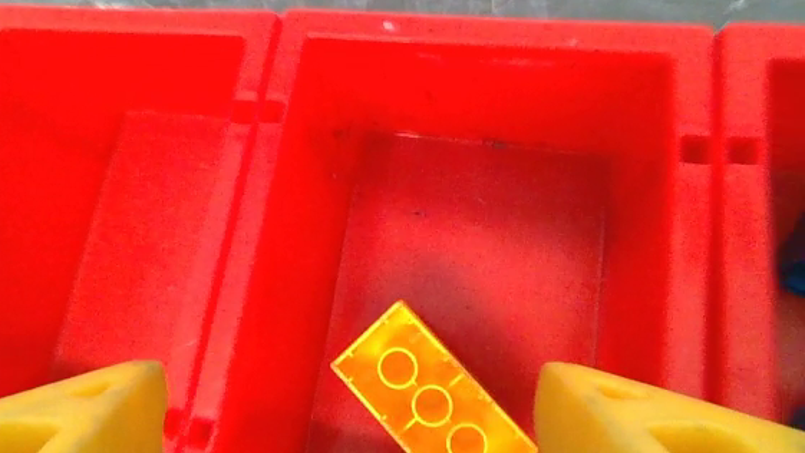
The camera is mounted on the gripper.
Straight-line range from the fingertips to the orange lego: 0.100 m.
Measured from the fingertips, the red containers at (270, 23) are 0.119 m away.
